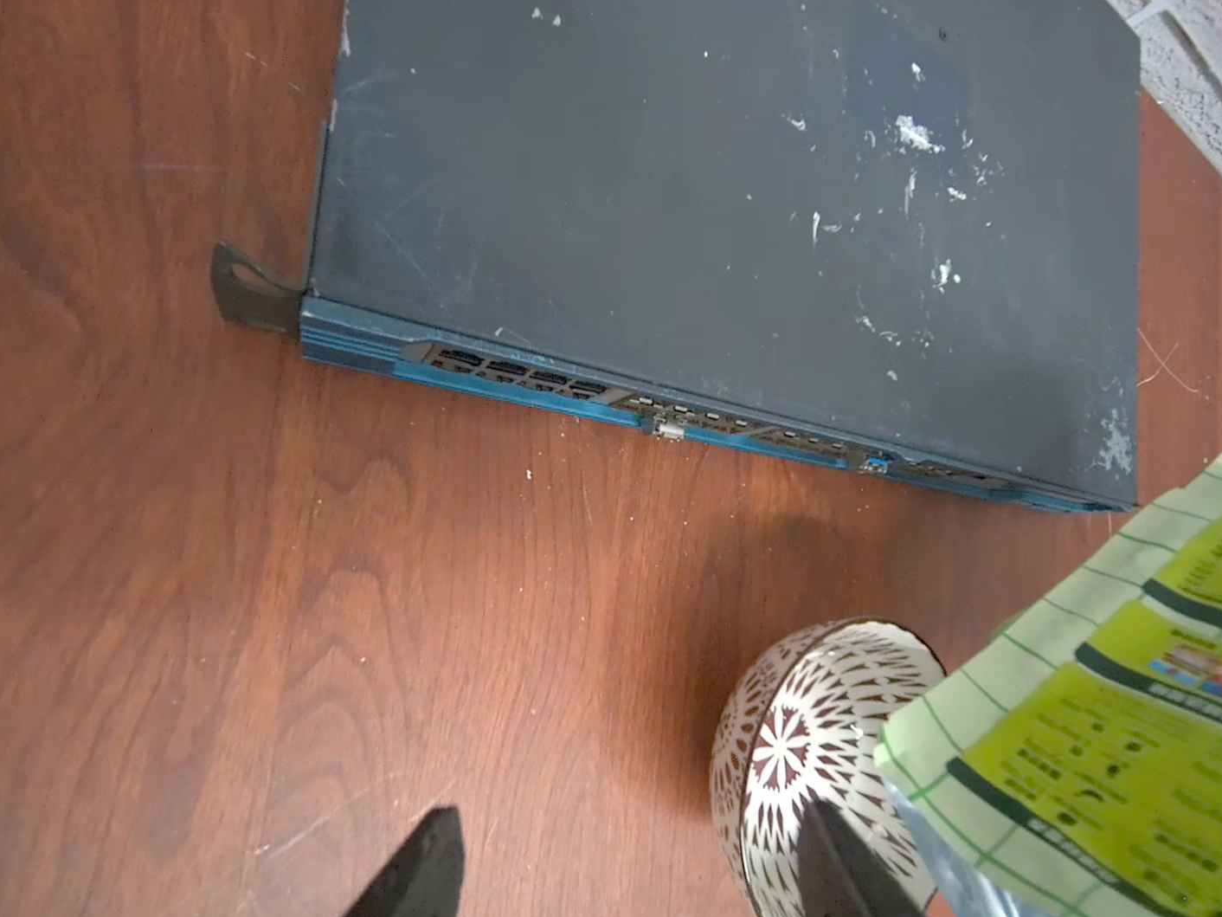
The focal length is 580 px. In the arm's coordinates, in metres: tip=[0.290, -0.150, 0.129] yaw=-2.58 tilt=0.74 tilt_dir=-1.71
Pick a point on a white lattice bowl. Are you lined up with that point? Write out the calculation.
White lattice bowl: at (813, 702)
Where the gripper would land, going straight down: (462, 677)
Offset right in the image: about 0.139 m
Offset up in the image: about -0.023 m
Image right, in the arm's axes = (cos(yaw), sin(yaw)) = (cos(-2.58), sin(-2.58)) = (-0.846, -0.533)
Image up, in the arm's axes = (-sin(yaw), cos(yaw)) = (0.533, -0.846)
Move = offset right * image right + offset up * image up = 0.139 * (-0.846, -0.533) + (-0.023) * (0.533, -0.846) = (-0.130, -0.055) m
New position = tip + move = (0.290, -0.150) + (-0.130, -0.055) = (0.160, -0.205) m
Distance to move = sqrt((-0.130)^2 + (-0.055)^2) = 0.141 m
Lined up (within 0.02 m)? 0.141 >= 0.02, so no
